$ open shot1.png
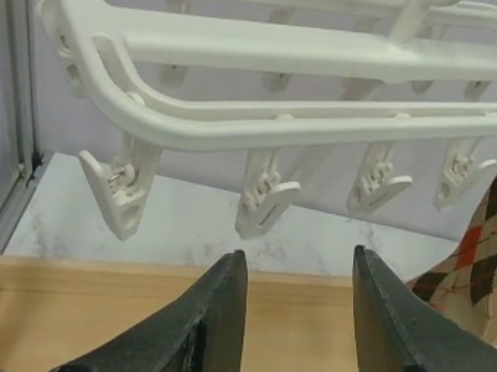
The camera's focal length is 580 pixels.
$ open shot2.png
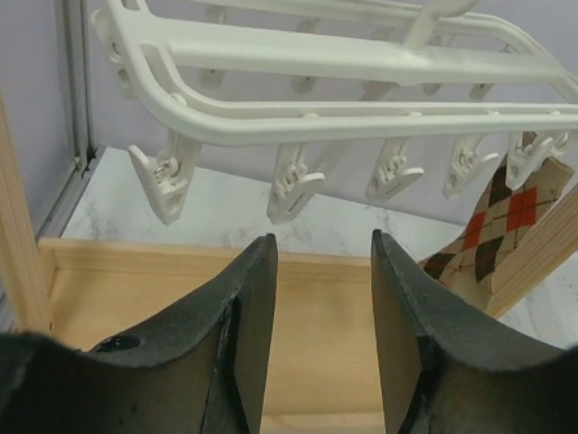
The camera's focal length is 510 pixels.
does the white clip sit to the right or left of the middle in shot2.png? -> right
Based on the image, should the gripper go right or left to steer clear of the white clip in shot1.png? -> left
